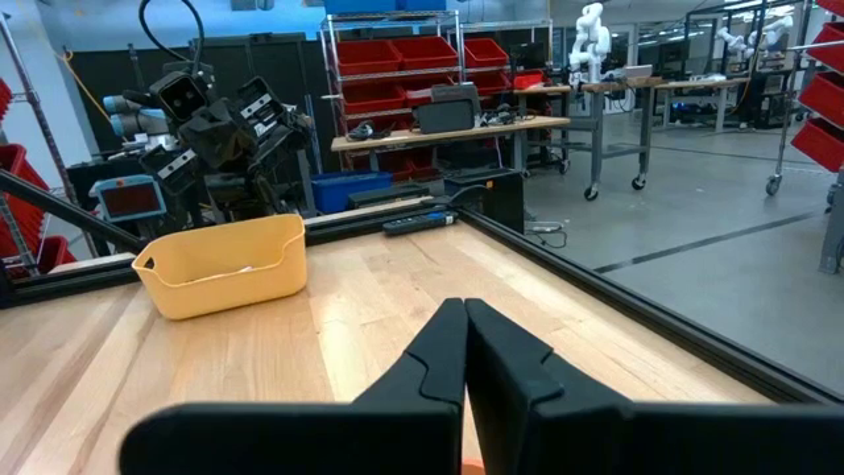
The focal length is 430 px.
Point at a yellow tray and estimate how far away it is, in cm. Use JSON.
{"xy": [232, 275], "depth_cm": 51.6}
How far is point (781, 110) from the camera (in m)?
5.397
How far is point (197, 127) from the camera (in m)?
0.505
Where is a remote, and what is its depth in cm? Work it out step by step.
Location: (435, 219)
Endpoints: (384, 230), (457, 215)
Size in the image = √((457 - 384)² + (230 - 215)²) = 75 px
Actual size ≈ 13.4 cm
Distance = focal length · actual size / size in the image = 430 · 13.4 / 75 = 76.8 cm
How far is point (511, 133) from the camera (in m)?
3.260
